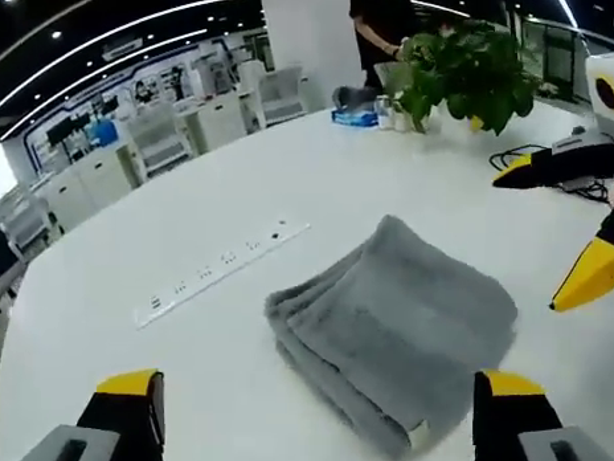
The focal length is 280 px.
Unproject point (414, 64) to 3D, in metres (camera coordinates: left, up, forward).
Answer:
(-0.251, 0.412, 0.564)

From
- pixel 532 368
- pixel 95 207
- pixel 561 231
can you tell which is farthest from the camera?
pixel 95 207

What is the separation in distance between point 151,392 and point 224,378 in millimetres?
191

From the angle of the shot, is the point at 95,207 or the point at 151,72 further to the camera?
the point at 151,72

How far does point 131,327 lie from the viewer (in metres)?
0.32

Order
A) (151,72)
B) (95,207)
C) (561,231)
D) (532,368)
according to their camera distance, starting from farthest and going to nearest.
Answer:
(151,72) > (95,207) > (561,231) > (532,368)

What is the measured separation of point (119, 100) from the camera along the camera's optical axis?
450.7 centimetres

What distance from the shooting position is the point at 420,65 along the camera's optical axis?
1.799 feet

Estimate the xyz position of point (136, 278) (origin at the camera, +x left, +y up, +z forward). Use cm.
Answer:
(28.8, -7.5, 40.7)

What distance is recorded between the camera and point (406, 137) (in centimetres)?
68.1

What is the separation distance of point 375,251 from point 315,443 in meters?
0.20

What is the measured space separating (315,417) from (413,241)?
19.5 centimetres

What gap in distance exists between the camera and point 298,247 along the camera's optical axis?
391mm

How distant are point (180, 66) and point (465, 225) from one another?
623.3cm

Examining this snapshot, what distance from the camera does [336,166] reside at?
591 mm

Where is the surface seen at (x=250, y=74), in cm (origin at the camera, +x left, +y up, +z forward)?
(67.8, 179.6, 285.9)

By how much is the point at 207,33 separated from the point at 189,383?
6398 mm

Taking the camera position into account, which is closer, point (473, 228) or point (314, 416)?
point (314, 416)

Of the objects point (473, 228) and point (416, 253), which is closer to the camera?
point (416, 253)

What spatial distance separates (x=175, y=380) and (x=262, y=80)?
271.9 cm

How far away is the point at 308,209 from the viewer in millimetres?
467

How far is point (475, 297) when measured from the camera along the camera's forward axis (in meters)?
0.22

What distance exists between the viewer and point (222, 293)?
345 millimetres
